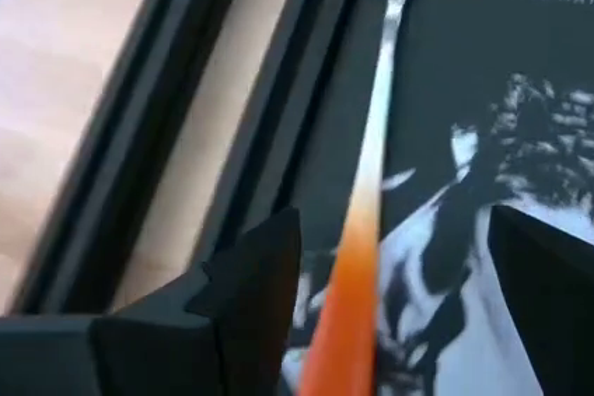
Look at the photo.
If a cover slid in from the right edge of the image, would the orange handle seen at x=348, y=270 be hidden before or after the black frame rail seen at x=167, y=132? Before.
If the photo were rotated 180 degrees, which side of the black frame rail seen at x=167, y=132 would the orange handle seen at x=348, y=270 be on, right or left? Left.
